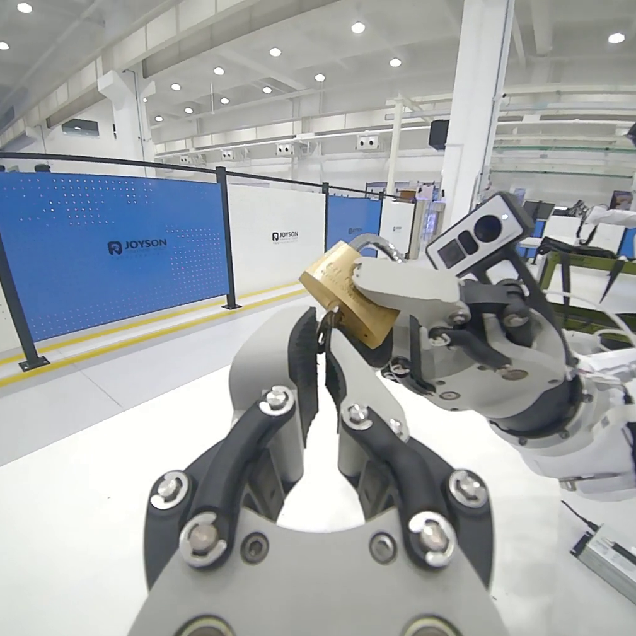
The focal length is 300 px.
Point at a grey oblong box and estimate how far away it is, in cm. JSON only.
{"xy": [628, 578], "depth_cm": 73.6}
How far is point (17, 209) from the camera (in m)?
1.451
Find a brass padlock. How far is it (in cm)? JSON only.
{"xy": [342, 287], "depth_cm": 12.7}
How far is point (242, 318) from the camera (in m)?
2.523
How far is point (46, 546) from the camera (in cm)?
28.1
